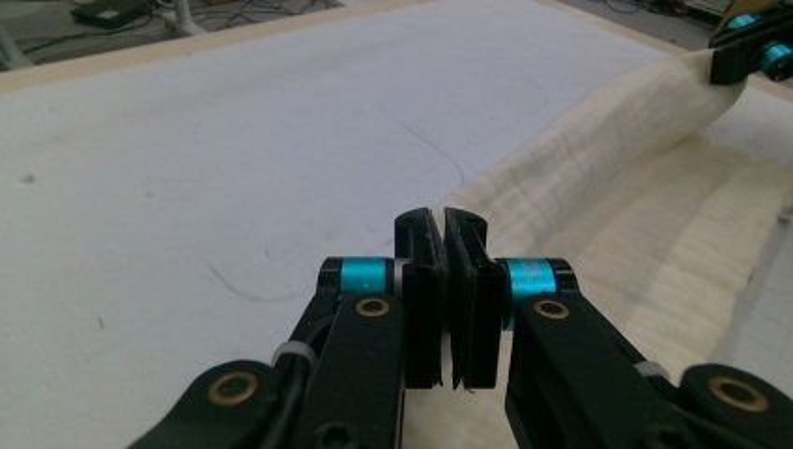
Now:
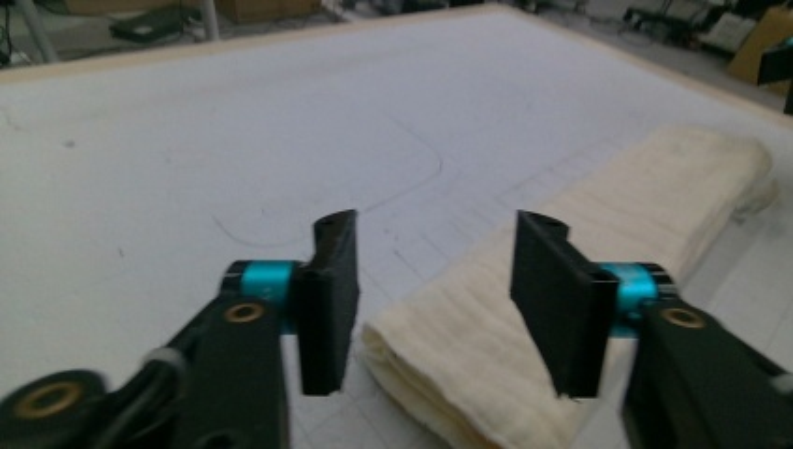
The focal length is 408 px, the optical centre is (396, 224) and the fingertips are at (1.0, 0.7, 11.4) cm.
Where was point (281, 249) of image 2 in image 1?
[293, 303]
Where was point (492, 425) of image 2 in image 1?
out of view
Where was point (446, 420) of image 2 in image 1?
out of view
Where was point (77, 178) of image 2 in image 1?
[40, 224]
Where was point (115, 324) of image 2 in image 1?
[99, 424]
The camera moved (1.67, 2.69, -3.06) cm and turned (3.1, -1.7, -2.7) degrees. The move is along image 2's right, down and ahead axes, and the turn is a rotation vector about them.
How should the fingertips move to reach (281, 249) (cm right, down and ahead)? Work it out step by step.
Same point in image 1: (293, 303)
Lens distortion: small
Without the rotation = (293, 303) rotated by (-3.1, 1.7, 2.7) degrees = (301, 321)
Parallax in y = 321 - 249 = 72 px
Pixels from centre = 321 - 224 = 97 px
Depth = (focal length * move down - pixels from centre * move ahead) / parallax = (408 * 2.69 - 97 * (-3.06)) / 72 = (1097.52 - (-296.82)) / 72 = 1394.34 / 72 = 19.4 cm
Right of the camera = (x - centre x) * depth / focal length = (281 - 396) * 19.4 / 408 = -5.5 cm
Down from the camera = (y - centre y) * depth / focal length = (249 - 224) * 19.4 / 408 = 1.2 cm
From the fingertips = (right, down, depth) - fingertips = (-5.5, 1.2, 19.4) - (1.0, 0.7, 11.4) = (-6.5, 0.5, 8.0) cm
Would closing now pinch that exact spot? no
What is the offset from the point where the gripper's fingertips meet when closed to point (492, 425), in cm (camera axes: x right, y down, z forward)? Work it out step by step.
Same point in image 1: out of view, so can't triangulate
Depth: about 12.4 cm
Right of the camera = (x - centre x) * depth / focal length = (492 - 396) * 12.4 / 408 = 2.9 cm
Down from the camera = (y - centre y) * depth / focal length = (425 - 224) * 12.4 / 408 = 6.1 cm
From the fingertips = (right, down, depth) - fingertips = (2.9, 6.1, 12.4) - (1.0, 0.7, 11.4) = (1.9, 5.4, 1.0) cm
Would closing now pinch that exact spot? no
